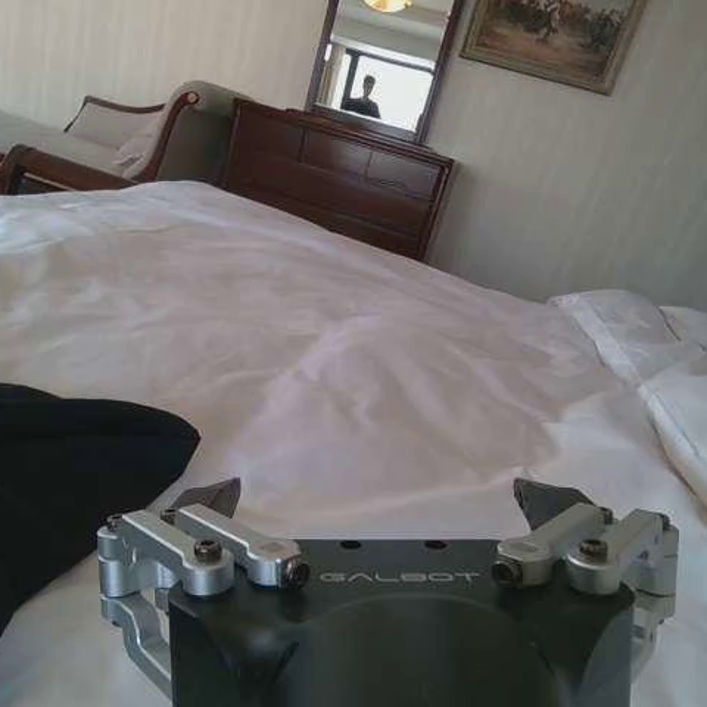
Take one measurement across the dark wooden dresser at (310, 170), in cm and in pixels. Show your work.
True span ≈ 113.4 cm
Opposite edges: (229, 146), (440, 209)
Span in the image = √((440 − 229)² + (209 − 146)²) = 220 px
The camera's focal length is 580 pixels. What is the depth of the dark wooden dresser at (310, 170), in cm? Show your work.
Depth = focal length × true span / span in the image = 580 × 113.4 / 220 = 299.0 cm
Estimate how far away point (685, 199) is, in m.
2.956
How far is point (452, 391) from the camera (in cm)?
65.9
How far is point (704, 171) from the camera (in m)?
2.897
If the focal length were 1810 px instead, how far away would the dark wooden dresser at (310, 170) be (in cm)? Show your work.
Depth = focal length × true span / span in the image = 1810 × 113.4 / 220 = 933.0 cm
